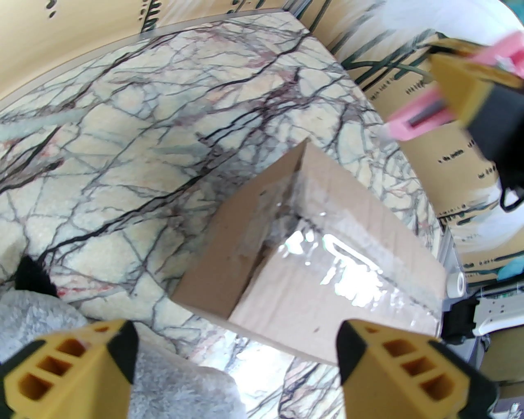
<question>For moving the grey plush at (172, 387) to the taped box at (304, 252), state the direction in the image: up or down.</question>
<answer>up</answer>
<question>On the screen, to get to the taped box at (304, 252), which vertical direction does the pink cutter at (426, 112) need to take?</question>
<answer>down</answer>
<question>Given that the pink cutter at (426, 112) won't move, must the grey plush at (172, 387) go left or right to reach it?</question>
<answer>right</answer>
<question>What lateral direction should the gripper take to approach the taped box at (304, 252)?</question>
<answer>right</answer>
